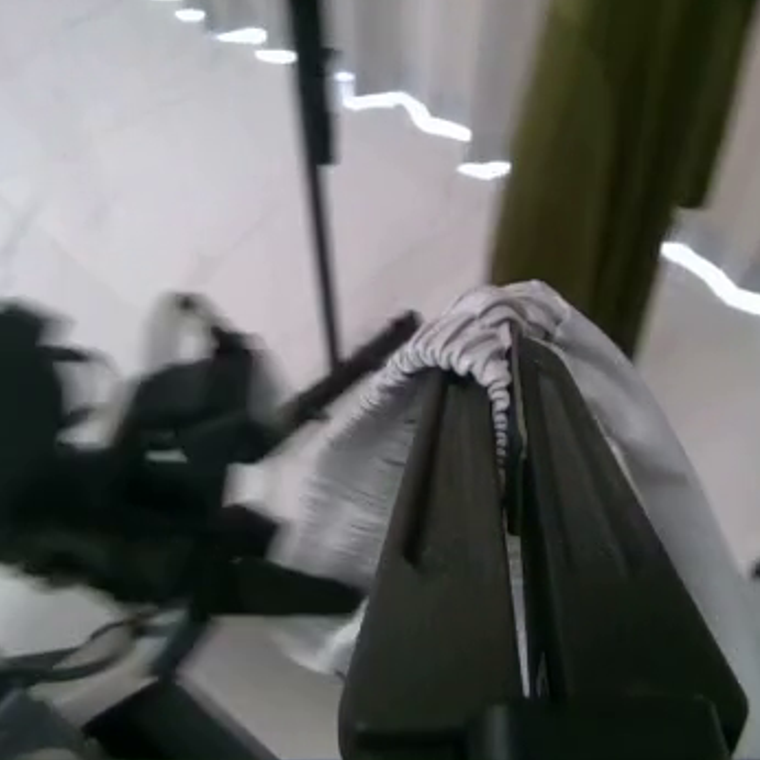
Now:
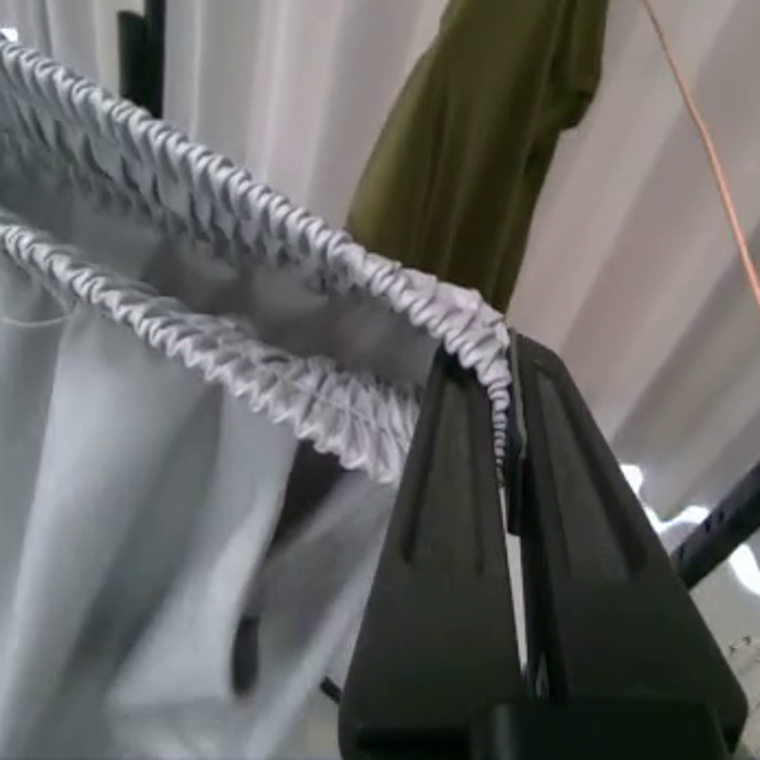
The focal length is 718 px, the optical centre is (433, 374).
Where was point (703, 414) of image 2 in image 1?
out of view
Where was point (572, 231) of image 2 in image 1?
out of view
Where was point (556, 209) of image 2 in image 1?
[751, 68]
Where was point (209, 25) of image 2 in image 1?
out of view
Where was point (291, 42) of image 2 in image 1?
out of view
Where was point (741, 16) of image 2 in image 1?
out of view
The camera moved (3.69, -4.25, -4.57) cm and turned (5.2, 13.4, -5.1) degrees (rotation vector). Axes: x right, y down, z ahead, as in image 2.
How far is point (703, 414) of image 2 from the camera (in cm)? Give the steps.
Same point in image 1: out of view, so can't triangulate
Depth by eye ≈ 130.2 cm
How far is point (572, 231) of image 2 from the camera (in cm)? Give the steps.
Same point in image 1: out of view, so can't triangulate
Depth by eye ≈ 132.3 cm
